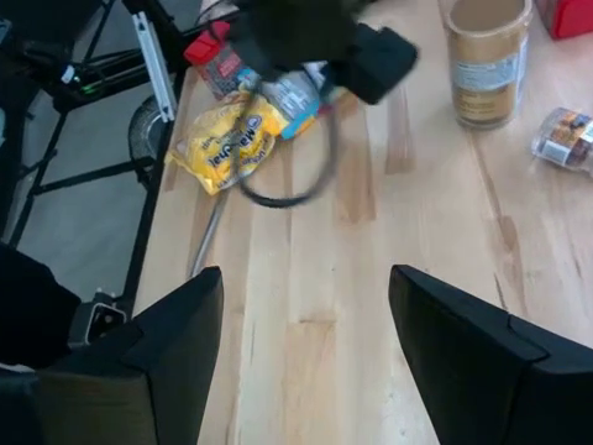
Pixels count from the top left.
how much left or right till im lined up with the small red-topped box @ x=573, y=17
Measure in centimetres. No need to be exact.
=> right: 27 centimetres
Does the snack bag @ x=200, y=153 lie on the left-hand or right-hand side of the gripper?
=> left
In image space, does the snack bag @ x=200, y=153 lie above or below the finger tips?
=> above
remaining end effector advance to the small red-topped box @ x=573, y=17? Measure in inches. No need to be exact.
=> 13 inches
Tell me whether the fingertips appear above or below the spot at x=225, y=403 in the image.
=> above
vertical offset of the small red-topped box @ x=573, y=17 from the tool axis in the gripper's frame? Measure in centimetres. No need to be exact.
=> up: 10 centimetres
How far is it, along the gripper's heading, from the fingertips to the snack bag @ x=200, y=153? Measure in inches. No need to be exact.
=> 14 inches
